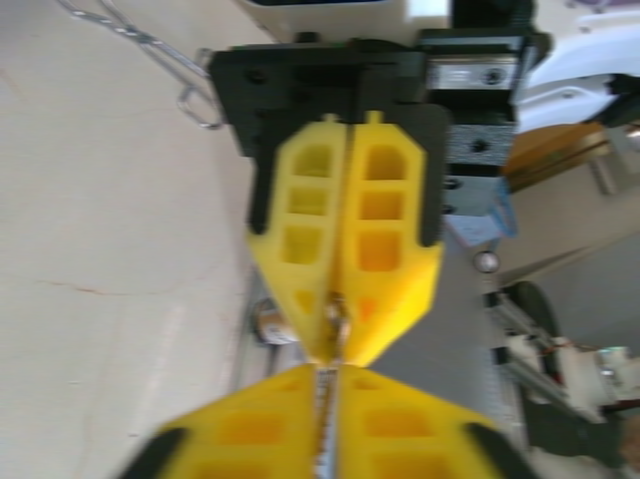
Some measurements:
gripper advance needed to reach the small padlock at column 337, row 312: 1.1 cm
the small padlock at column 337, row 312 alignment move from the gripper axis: Right: 0.3 cm; up: 1.3 cm
